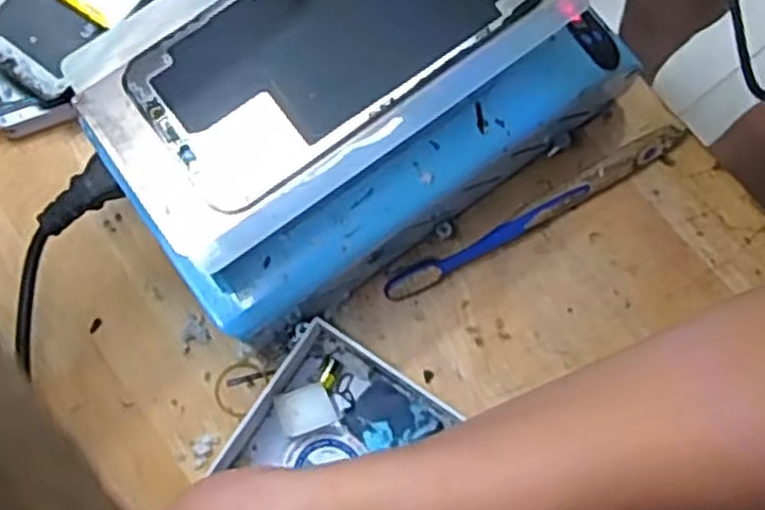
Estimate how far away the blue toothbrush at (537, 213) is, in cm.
43.9
